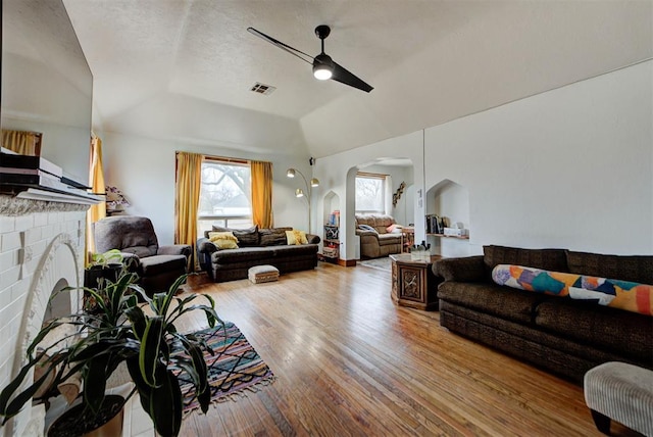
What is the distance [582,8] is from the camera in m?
2.31

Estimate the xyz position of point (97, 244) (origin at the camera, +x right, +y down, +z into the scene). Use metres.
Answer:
(-3.54, 0.40, 4.07)

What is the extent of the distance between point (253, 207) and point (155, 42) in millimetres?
3832

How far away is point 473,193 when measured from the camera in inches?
149

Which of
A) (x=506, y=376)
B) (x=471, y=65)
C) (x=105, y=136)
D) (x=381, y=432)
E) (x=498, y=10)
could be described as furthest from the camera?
(x=105, y=136)

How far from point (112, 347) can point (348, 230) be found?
532 centimetres

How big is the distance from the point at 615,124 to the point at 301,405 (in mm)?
3856

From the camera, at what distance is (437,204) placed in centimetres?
446

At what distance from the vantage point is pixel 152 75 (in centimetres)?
349

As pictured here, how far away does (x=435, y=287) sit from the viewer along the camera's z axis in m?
3.41

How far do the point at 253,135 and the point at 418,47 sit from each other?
12.2 ft

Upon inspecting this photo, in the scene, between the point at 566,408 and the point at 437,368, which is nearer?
the point at 566,408

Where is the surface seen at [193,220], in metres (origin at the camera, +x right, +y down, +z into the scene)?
(-2.74, 0.03, 5.43)

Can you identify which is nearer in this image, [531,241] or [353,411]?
[353,411]

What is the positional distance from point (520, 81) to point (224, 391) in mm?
4296

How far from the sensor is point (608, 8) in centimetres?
225

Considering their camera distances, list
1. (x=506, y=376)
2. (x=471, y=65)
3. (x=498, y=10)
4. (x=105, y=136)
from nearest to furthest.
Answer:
1. (x=506, y=376)
2. (x=498, y=10)
3. (x=471, y=65)
4. (x=105, y=136)

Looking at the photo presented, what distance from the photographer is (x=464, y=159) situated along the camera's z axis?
12.7ft

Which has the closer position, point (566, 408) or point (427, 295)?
point (566, 408)

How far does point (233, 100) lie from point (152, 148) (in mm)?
1989

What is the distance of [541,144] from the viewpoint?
10.3 ft

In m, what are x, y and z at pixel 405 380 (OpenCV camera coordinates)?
(0.59, 1.21, 1.97)

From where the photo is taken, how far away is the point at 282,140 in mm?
6109
